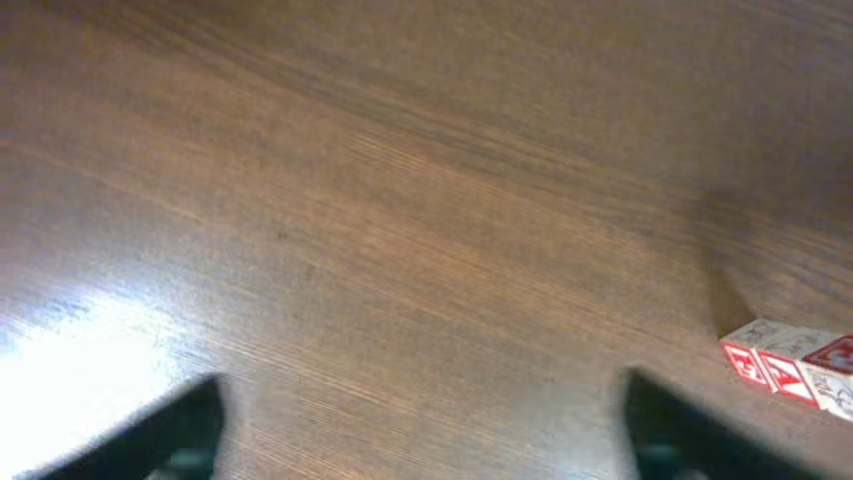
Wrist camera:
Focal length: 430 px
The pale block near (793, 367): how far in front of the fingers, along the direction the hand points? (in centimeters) 11.0
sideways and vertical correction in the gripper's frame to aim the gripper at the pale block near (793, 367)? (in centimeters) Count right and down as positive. [20.1, 9.3]
